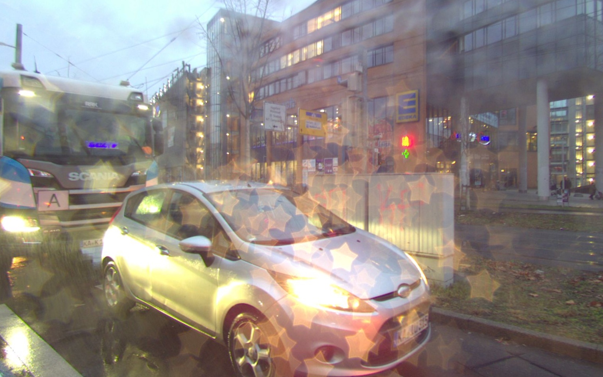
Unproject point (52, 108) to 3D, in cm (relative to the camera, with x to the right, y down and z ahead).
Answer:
(-470, -148, 746)

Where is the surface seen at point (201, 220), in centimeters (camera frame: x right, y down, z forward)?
(-127, 39, 507)

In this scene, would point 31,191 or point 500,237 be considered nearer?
point 31,191

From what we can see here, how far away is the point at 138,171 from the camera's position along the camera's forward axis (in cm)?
696

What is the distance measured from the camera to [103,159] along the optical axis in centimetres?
623

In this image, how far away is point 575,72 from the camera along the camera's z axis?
3045 centimetres

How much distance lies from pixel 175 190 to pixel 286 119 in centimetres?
2737

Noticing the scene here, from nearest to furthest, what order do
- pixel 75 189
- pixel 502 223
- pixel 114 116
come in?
pixel 75 189
pixel 114 116
pixel 502 223

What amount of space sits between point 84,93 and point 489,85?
36.2 meters

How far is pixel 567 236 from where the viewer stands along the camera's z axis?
11.1 meters

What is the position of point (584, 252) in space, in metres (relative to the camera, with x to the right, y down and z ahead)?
(6.27, 1.37, 8.71)

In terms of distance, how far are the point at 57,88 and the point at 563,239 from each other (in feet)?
41.0

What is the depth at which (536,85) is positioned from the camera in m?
34.7

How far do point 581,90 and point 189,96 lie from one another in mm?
62688

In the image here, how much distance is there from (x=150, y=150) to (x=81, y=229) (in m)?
1.75

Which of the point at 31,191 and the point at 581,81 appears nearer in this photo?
the point at 31,191

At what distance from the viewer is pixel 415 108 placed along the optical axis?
38.3 m

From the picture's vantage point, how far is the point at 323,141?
3436 cm

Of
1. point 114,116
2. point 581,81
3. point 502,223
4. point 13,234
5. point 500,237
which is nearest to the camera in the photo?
point 13,234

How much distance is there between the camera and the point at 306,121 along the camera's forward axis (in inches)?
1288

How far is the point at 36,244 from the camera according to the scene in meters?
5.72

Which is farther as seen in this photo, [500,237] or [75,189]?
[500,237]

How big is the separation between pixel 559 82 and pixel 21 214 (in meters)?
39.3
